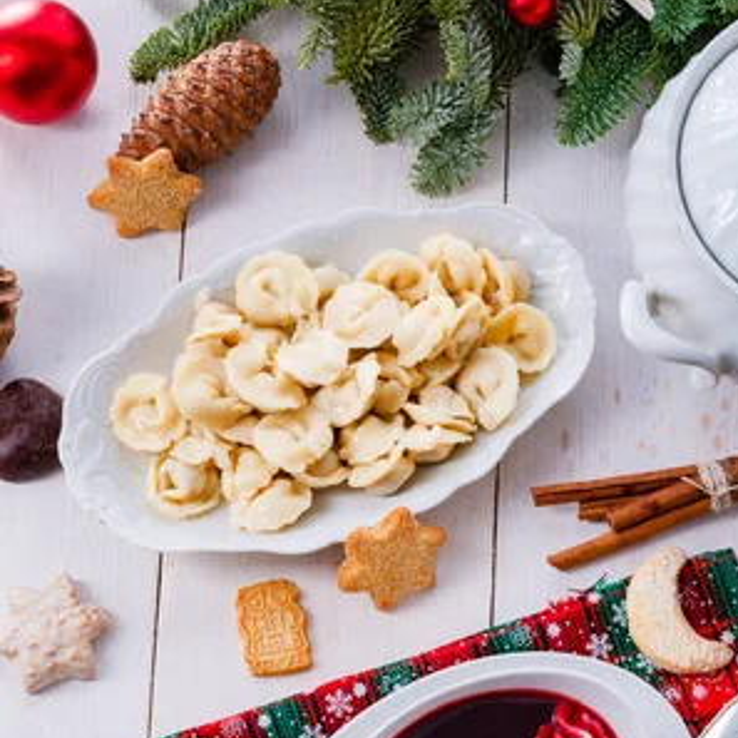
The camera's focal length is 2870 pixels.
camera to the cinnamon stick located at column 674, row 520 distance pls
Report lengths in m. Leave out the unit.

1.25

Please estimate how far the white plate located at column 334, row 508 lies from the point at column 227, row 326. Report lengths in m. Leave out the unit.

0.09

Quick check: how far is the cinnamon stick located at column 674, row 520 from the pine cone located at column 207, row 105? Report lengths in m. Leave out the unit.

0.28

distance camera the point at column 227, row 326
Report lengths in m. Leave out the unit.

1.24

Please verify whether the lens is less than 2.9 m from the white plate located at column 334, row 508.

yes

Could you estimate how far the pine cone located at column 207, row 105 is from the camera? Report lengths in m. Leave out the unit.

1.26

